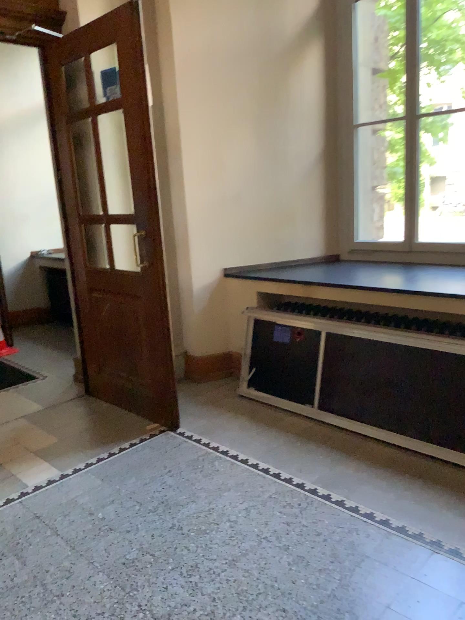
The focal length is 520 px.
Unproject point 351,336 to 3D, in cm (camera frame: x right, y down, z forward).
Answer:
(78, 22, 337)

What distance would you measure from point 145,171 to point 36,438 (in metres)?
1.88

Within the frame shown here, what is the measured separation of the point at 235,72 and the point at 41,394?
2977mm

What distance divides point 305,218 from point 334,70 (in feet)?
4.01

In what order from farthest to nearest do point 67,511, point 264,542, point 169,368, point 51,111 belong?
point 51,111, point 169,368, point 67,511, point 264,542

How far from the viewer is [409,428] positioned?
3.08m

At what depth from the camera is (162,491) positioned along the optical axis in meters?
2.72

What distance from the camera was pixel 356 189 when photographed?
4.40 metres

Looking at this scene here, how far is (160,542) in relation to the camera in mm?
2322

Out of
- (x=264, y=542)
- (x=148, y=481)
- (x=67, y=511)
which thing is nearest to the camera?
(x=264, y=542)

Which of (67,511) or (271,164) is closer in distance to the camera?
(67,511)

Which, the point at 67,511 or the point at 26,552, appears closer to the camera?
the point at 26,552

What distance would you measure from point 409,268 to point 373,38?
194 cm

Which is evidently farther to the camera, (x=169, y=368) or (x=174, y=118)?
(x=174, y=118)

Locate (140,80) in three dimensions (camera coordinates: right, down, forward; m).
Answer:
(-0.54, -1.33, 3.08)

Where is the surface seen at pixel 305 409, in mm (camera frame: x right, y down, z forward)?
(506, 728, 3547)

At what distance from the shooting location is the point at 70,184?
12.9 ft

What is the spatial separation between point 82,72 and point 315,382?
2.60m

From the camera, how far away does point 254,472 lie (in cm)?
286

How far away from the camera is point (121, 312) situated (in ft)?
12.1

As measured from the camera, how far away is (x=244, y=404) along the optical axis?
3.75m

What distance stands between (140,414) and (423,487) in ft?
6.40

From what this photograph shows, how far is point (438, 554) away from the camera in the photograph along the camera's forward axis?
7.07 ft
